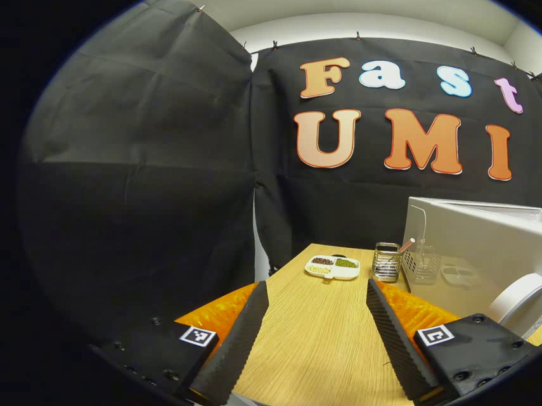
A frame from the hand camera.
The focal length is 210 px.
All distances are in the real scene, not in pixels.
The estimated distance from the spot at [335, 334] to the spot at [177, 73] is 0.992 meters.
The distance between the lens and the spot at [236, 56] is 0.880 meters.
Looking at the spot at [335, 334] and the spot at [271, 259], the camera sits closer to the spot at [335, 334].
